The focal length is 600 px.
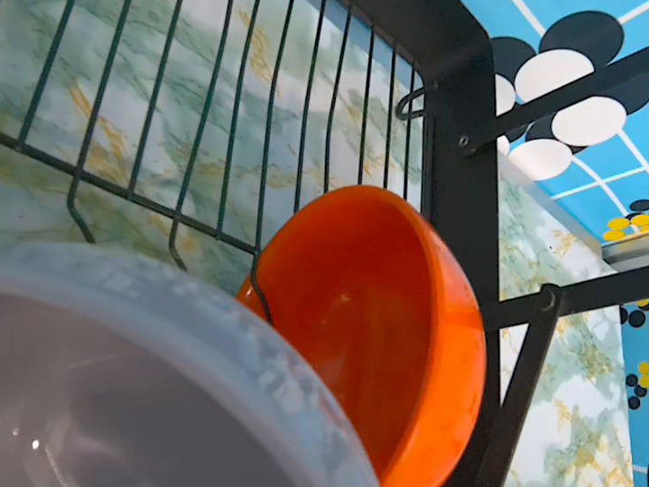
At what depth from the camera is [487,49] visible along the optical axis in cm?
33.2

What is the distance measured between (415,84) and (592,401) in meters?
0.288

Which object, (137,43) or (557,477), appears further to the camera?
(557,477)

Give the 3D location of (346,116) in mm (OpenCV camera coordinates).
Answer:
(15, -67, 341)

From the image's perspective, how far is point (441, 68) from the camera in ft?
1.153

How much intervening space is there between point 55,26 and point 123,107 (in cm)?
3.5

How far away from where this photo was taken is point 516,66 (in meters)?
0.424

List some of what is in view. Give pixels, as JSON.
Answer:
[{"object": "orange bowl", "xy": [377, 339]}]

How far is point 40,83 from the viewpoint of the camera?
220mm

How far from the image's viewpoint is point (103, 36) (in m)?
0.245

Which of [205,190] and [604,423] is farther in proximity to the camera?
[604,423]

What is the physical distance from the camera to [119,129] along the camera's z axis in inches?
9.47

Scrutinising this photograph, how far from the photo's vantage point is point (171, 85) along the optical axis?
0.863ft

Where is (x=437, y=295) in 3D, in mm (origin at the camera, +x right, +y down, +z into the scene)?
(33, 14, 167)

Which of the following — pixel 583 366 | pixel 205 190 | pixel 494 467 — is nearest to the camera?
pixel 494 467

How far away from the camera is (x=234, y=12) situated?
29.8 cm

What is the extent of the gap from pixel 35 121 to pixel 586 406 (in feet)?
1.420

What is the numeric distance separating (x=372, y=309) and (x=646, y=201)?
424 millimetres
